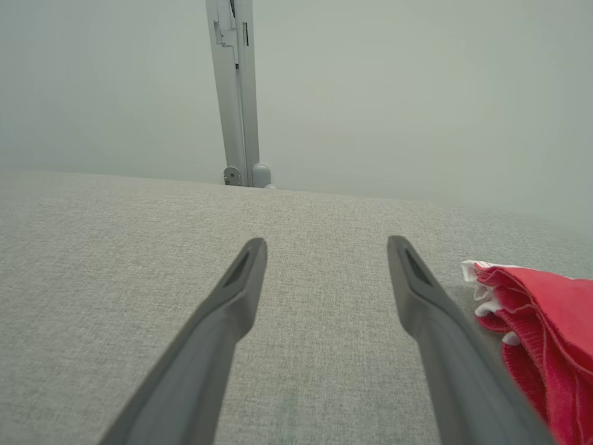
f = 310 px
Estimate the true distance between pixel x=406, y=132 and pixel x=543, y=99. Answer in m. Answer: 0.245 m
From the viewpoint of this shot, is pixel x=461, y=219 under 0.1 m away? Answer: No
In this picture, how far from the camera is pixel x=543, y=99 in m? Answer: 0.515 m
